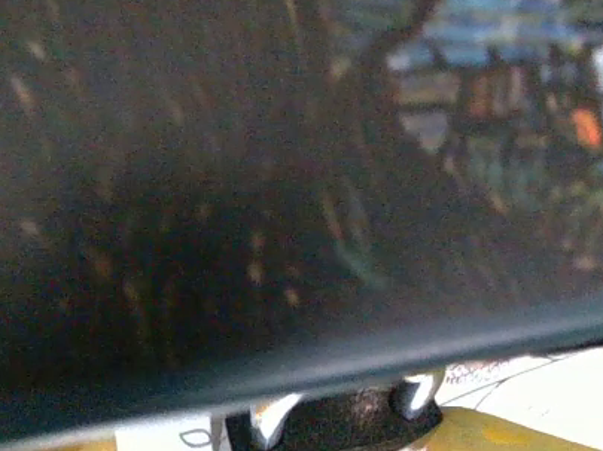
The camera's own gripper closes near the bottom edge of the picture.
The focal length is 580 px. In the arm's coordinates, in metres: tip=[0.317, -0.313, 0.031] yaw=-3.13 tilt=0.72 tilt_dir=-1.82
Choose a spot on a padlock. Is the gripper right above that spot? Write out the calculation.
Padlock: at (328, 439)
Where the gripper would land: (272, 440)
Offset right in the picture: about 0.004 m
Offset up in the picture: about 0.003 m
Picture right, in the arm's axes = (cos(yaw), sin(yaw)) = (cos(-3.13), sin(-3.13)) = (-1.000, -0.012)
Picture up, in the arm's axes = (-sin(yaw), cos(yaw)) = (0.012, -1.000)
Move = offset right * picture right + offset up * picture up = 0.004 * (-1.000, -0.012) + 0.003 * (0.012, -1.000) = (-0.004, -0.003) m
New position = tip + move = (0.317, -0.313) + (-0.004, -0.003) = (0.313, -0.316) m
Length of the move = sqrt((-0.004)^2 + (-0.003)^2) = 0.005 m
Lined up (within 0.02 m)? 0.005 < 0.02, so yes
